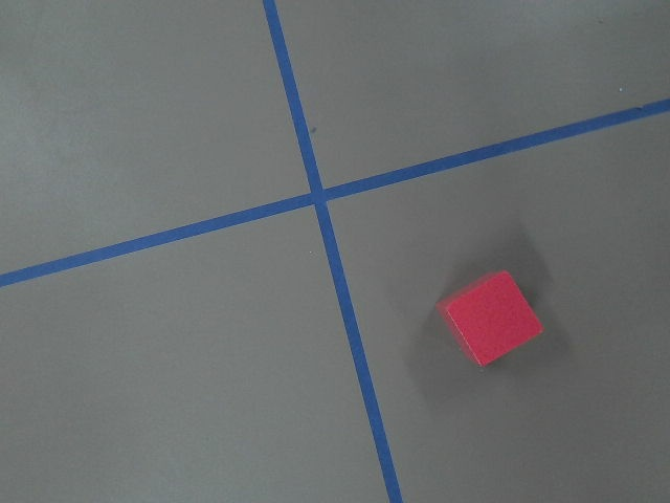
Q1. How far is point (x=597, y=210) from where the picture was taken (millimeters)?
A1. 387 mm

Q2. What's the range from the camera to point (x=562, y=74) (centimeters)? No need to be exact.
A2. 40 cm

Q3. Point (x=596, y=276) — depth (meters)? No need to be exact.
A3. 0.38 m

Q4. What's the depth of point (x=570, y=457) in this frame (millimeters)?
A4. 377 mm

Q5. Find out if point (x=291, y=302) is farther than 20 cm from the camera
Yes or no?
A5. Yes

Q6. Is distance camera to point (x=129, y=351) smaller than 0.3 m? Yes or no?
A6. No

